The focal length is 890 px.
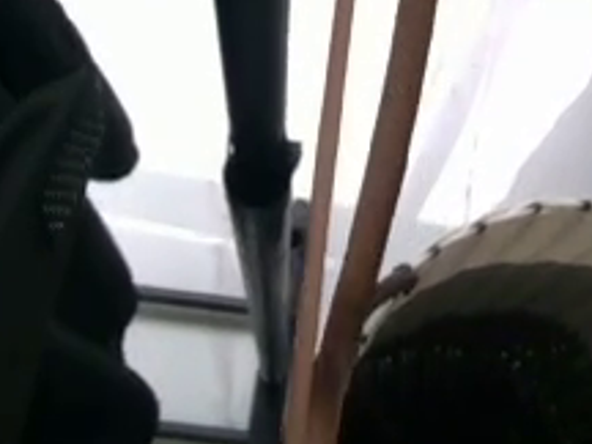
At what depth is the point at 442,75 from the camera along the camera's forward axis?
1.300m

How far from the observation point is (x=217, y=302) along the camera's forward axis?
1.172m

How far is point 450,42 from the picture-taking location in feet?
4.293

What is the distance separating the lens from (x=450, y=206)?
4.190 feet
